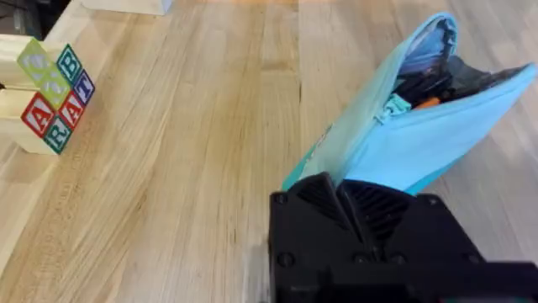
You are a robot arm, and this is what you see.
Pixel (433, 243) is 166 millimeters above the tabletop.
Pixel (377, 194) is 147 millimeters above the tabletop.
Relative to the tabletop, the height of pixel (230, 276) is 0 millimeters.
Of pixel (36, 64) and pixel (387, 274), pixel (36, 64) is lower.
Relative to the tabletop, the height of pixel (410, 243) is 166 millimeters.
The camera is 254 millimeters above the tabletop.
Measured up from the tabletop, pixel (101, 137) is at 0 millimeters.
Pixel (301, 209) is 154 millimeters above the tabletop.
